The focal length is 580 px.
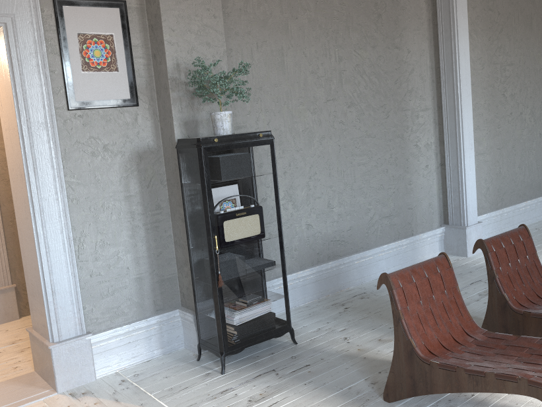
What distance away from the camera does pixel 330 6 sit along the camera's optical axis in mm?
4847

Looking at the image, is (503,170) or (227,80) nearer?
(227,80)

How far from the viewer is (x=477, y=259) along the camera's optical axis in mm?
5623

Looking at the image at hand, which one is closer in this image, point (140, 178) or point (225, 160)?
point (225, 160)

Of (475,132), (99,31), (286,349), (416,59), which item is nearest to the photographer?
(99,31)

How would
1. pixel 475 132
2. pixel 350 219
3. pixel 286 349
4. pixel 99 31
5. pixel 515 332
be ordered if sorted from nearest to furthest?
pixel 515 332 → pixel 99 31 → pixel 286 349 → pixel 350 219 → pixel 475 132

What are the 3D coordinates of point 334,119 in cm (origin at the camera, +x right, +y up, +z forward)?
(54, 72, 495)

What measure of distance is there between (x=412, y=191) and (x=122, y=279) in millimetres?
2975

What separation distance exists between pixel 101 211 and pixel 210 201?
0.76 meters

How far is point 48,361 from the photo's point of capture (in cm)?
371

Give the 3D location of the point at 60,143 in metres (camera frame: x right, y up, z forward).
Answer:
(-1.27, 0.37, 3.62)

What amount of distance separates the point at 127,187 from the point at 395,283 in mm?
1901

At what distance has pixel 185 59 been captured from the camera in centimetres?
386

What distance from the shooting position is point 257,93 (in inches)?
176

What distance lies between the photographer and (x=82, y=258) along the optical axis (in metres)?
3.75

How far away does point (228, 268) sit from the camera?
12.0 feet

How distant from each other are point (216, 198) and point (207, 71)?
3.12 feet

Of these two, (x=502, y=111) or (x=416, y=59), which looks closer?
(x=416, y=59)

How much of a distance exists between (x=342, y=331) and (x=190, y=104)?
190cm

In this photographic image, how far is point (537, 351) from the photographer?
2.72 m

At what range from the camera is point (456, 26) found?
5.45 metres

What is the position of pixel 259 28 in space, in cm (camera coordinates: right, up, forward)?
(-8, 133, 444)

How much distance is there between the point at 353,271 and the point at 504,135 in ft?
8.96
